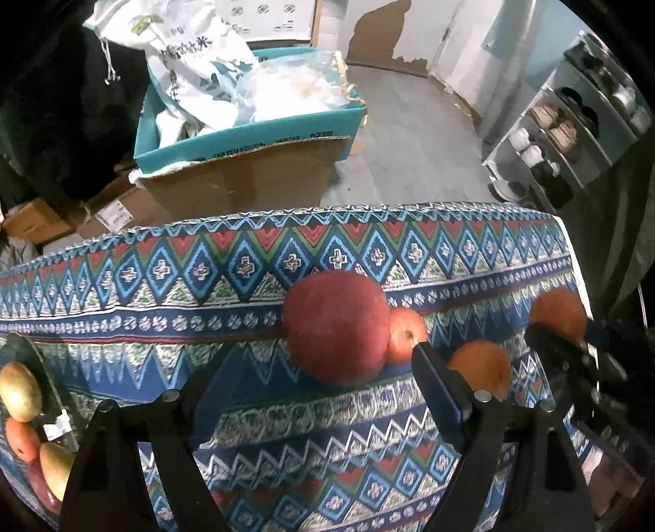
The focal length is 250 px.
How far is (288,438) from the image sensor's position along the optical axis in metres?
0.158

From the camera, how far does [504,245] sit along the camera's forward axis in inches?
9.52

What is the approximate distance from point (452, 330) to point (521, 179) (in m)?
1.013

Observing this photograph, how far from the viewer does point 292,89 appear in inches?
12.04

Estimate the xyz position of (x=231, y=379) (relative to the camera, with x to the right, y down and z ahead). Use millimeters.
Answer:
(-40, 43, 94)

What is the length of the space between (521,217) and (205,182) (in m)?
0.465

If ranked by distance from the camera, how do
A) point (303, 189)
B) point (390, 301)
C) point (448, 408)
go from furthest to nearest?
point (303, 189) → point (390, 301) → point (448, 408)

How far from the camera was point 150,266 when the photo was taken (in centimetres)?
16.6

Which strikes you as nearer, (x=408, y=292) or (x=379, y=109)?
(x=408, y=292)

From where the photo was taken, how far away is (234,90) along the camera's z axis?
11.27 inches

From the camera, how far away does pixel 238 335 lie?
0.577 feet

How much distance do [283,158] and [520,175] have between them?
3.308 ft

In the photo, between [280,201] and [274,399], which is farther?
[280,201]

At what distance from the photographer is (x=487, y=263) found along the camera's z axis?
0.237 metres

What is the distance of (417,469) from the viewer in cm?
16.7

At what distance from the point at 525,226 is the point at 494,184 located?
0.757 meters

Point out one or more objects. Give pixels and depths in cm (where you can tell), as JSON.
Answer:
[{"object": "small orange-red fruit", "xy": [405, 336], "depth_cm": 16.5}, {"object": "clear container", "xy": [35, 368]}, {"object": "big red apple", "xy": [337, 325], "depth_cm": 13.2}]

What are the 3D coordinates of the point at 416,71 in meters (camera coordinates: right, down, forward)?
(0.585, -1.320, 1.137)
